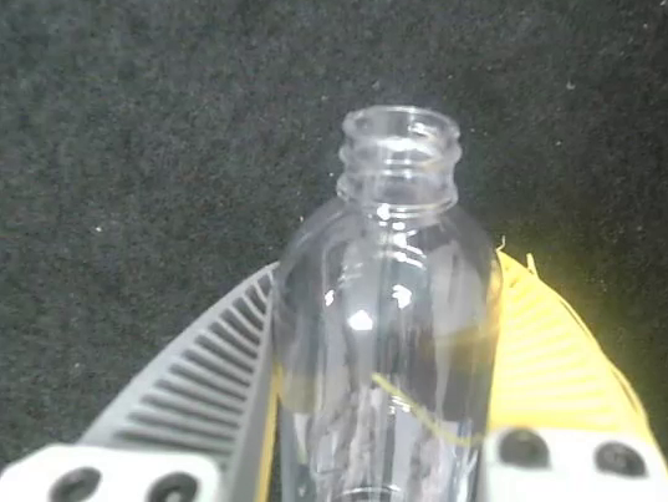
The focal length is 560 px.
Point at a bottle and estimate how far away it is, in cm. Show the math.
Location: (342, 330)
Edges: (275, 303), (496, 303)
Span in pixels = 496 - 275 = 221 px
True span ≈ 4.2 cm
Distance = focal length × true span / span in pixels = 560 × 4.2 / 221 = 10.6 cm
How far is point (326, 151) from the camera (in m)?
0.129
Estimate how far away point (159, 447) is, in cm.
7.8
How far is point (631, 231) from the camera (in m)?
0.140
